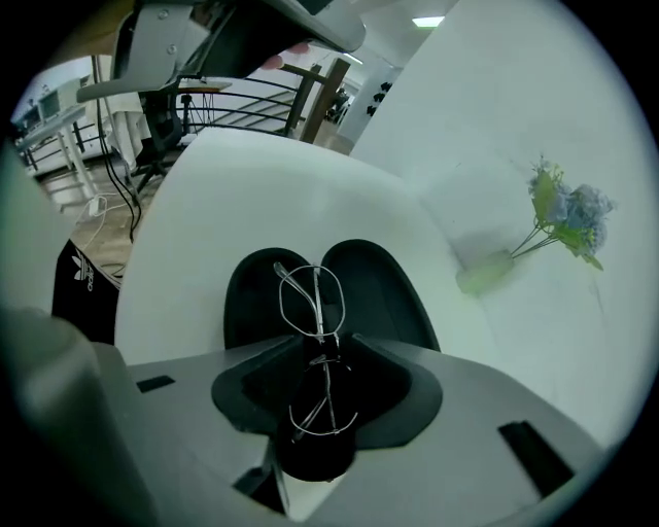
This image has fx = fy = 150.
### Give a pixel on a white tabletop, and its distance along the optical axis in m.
column 258, row 186, 0.188 meters

